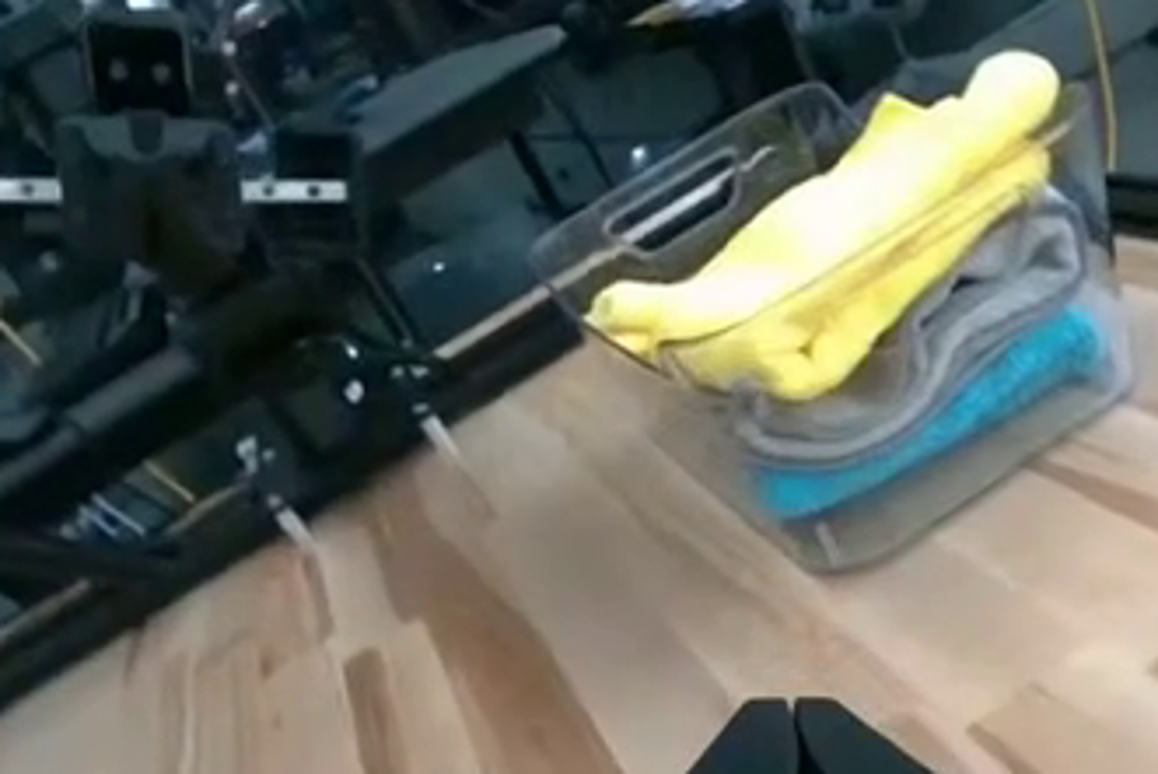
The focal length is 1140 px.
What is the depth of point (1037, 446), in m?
0.41
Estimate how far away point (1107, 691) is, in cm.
30.5
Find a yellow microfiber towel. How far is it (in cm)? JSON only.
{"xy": [767, 323], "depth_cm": 37.5}
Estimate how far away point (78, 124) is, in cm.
47.2
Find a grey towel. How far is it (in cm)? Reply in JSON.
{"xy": [1016, 274], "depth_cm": 41.1}
